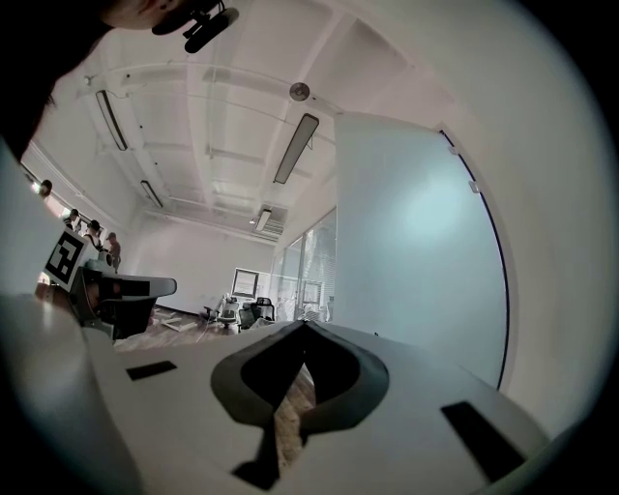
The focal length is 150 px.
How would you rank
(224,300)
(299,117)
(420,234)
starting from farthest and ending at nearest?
(224,300) > (299,117) > (420,234)

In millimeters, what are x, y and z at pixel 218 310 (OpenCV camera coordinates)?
(-2663, 1911, 3750)

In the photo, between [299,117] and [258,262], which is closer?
[299,117]

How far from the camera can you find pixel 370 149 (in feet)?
2.13

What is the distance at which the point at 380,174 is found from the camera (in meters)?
0.58

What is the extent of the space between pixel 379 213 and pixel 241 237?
527.7cm

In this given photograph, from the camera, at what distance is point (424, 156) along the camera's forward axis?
645 millimetres

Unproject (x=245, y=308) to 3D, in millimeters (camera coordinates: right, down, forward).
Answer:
(-1438, 1437, 3077)

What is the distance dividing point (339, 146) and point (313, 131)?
44.17 inches

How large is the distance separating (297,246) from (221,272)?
3185 millimetres

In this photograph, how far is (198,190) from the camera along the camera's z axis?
3596 mm

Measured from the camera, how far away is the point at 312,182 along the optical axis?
3.22 m

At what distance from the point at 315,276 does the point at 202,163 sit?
3.42m

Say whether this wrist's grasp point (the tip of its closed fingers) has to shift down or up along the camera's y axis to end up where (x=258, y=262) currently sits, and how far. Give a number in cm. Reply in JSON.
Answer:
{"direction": "down", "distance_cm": 52.6}

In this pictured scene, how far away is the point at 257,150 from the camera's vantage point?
2568 millimetres

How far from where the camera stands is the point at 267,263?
5376 millimetres

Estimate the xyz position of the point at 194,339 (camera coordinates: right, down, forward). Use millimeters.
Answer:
(-2235, 1851, 2169)

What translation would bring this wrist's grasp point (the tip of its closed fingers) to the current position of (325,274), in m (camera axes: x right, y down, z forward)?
(0.255, 0.319, 1.854)

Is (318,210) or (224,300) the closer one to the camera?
(318,210)

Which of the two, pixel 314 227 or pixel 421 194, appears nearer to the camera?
pixel 421 194

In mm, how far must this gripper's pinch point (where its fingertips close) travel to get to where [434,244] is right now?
639

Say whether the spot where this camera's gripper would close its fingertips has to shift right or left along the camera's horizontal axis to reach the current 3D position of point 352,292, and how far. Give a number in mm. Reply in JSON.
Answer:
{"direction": "right", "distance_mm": 148}

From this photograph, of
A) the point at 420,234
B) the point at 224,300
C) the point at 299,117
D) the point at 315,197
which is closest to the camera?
the point at 420,234

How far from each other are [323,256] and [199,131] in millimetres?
3219

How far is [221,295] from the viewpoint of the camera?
14.280 feet

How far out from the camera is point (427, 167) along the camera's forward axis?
0.61 meters

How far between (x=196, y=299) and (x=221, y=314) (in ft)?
3.69
